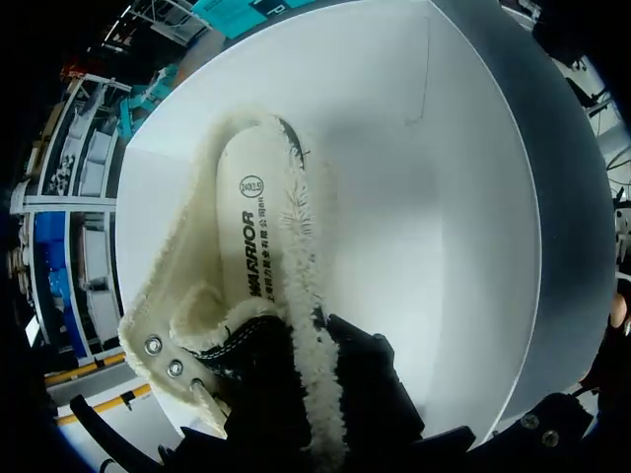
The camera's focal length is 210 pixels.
Operator: Estimate the true distance between the surface at (384, 322) and the surface at (183, 174).
1) 1298 mm
2) 2712 mm
3) 622 mm
4) 298 mm
Robot: 4
Operator: For the surface at (362, 184) and the surface at (183, 174), whose distance to the camera is larger?
1) the surface at (362, 184)
2) the surface at (183, 174)
Robot: 2
Operator: What is the distance between the camera and the surface at (384, 322)?
1) 471 mm
2) 295 mm
3) 116 mm
4) 185 mm
Robot: 4
